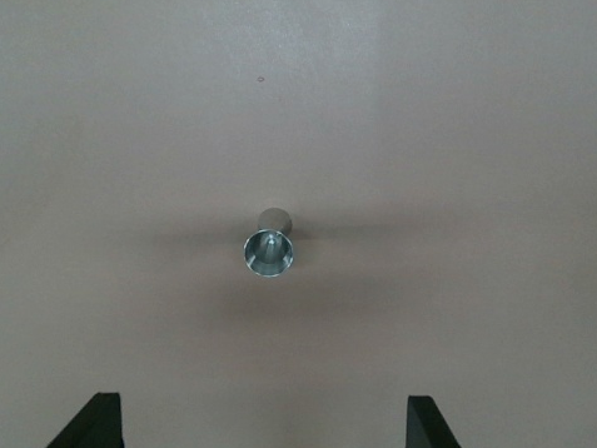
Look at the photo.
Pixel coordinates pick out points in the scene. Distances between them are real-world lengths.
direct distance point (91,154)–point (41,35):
13.7 cm.
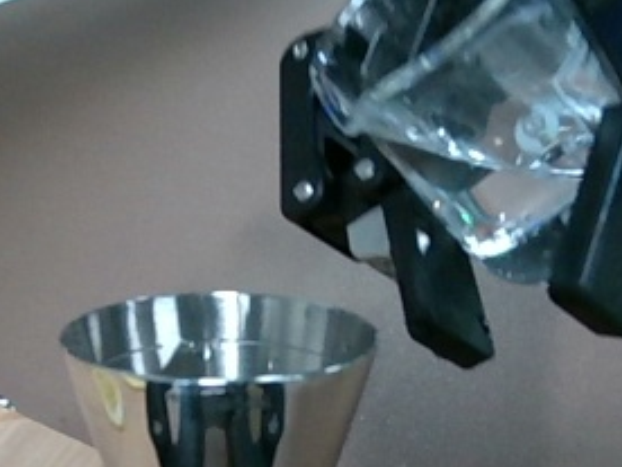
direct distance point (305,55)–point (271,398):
16.2 cm.
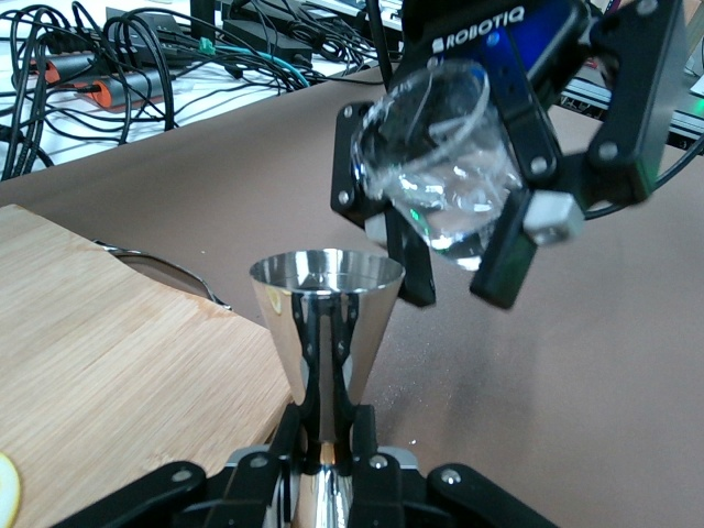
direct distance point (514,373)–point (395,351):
8.5 cm.
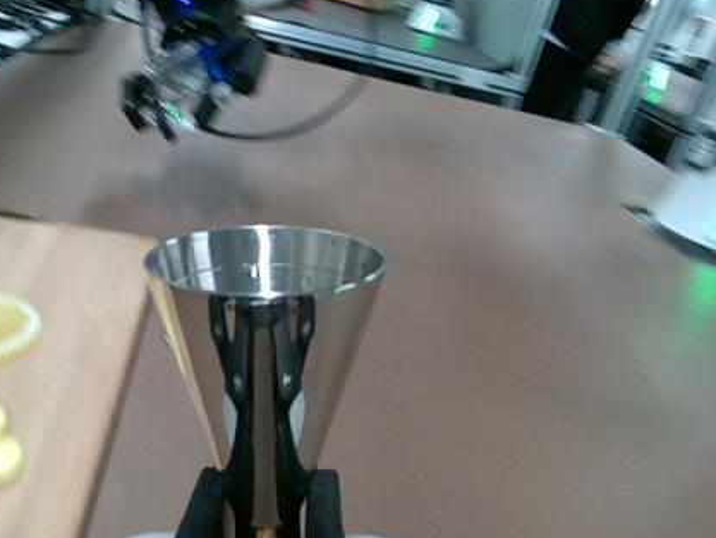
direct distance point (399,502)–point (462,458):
6.3 cm.
